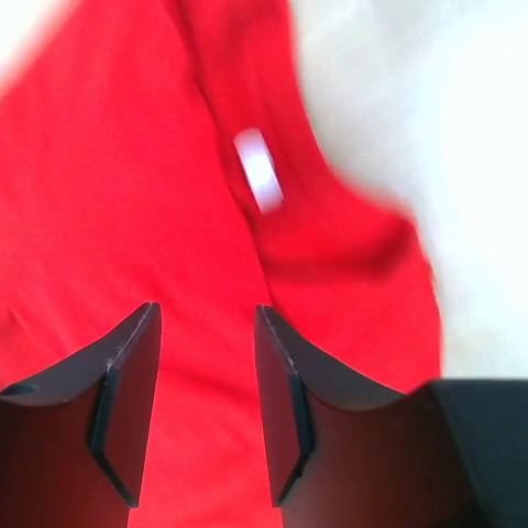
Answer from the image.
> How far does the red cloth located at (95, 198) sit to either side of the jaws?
6.8 centimeters left
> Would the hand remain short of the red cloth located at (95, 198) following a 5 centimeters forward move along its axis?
Yes
